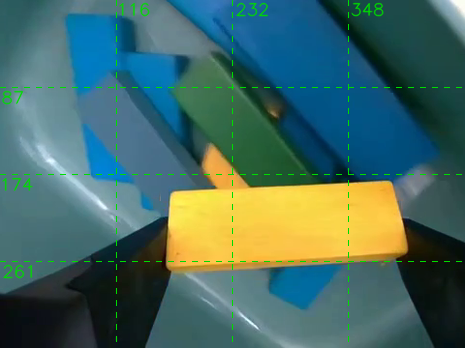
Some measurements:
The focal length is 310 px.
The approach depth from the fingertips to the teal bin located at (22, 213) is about 1.6 inches.
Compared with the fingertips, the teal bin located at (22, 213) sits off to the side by 5.0 inches to the left.
